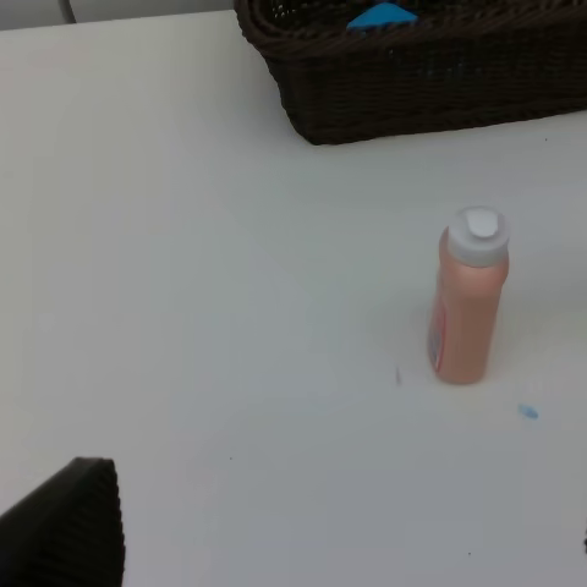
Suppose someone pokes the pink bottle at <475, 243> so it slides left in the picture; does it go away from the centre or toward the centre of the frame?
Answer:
toward the centre
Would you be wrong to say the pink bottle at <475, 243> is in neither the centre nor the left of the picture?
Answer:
no
